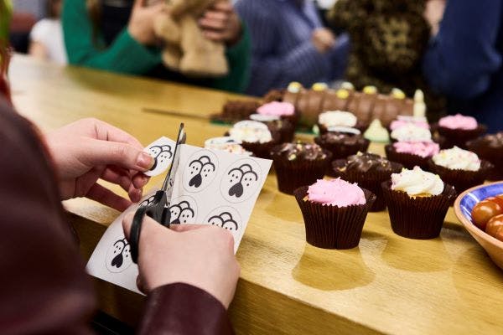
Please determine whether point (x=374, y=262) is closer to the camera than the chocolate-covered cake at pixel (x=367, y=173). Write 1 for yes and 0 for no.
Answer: 1
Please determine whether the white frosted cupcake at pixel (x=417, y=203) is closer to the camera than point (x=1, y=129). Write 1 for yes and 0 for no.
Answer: 0
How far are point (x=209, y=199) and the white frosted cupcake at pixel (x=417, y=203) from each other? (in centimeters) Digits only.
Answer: 19
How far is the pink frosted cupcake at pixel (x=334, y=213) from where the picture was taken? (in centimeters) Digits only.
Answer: 81
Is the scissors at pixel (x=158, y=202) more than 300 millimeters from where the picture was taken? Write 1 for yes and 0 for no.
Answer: 1
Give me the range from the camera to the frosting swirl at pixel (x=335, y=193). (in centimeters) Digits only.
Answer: 82
